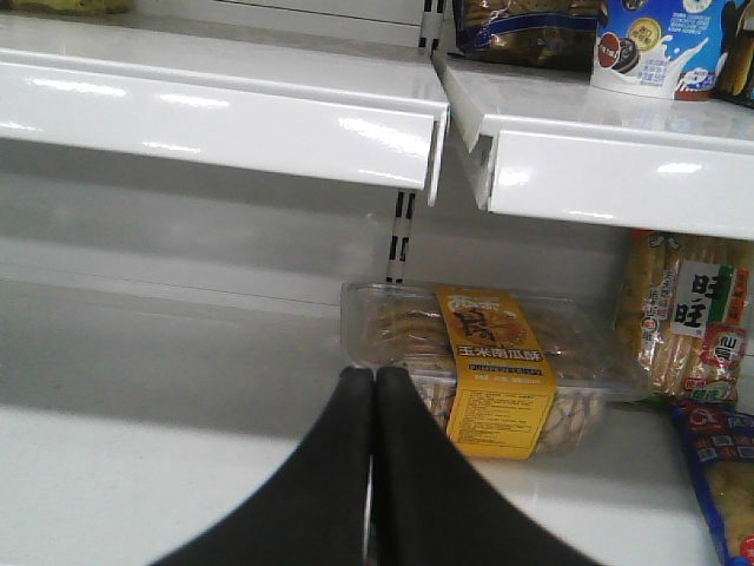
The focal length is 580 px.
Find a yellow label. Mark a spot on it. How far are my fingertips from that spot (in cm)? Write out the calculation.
Where the fingertips would meet: at (376, 409), depth: about 12.0 cm
Yellow label: at (507, 377), depth: about 42.5 cm
Ahead = object depth - fingertip depth = 42.5 - 12.0 = 30.5 cm
Right of the fingertips: about 9.5 cm
Down from the fingertips: about 5.3 cm
Straight-line distance = sqrt(ahead^2 + right^2 + down^2) = sqrt(30.5^2 + 9.5^2 + 5.3^2) = 32.4 cm
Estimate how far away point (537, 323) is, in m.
0.510
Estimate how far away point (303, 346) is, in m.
0.608
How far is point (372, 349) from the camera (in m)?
0.456
